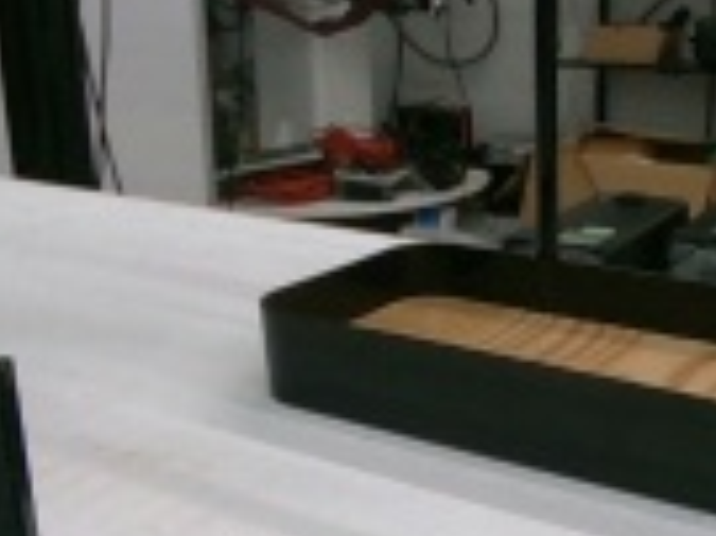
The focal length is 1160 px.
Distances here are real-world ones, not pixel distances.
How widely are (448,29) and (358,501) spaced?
3331 mm

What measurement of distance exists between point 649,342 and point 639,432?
0.092m

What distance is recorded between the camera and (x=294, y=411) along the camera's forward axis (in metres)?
0.353

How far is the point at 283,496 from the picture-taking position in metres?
0.298

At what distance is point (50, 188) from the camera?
2.302ft

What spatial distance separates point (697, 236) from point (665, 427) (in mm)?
1572

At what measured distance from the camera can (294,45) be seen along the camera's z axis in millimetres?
3190

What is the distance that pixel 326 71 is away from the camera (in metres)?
3.184

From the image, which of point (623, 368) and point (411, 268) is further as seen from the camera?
point (411, 268)

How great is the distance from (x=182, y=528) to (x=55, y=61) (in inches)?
51.15

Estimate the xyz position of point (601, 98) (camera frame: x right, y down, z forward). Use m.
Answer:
(0.708, -0.484, 3.311)

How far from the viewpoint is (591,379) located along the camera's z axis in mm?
290

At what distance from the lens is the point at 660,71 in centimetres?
306.6

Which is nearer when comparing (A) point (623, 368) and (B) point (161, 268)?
(A) point (623, 368)

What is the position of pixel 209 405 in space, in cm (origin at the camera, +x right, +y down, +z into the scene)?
(-4.5, 4.3, 36.0)

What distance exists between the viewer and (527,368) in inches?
11.88

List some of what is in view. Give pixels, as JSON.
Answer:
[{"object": "tray", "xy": [607, 368]}]
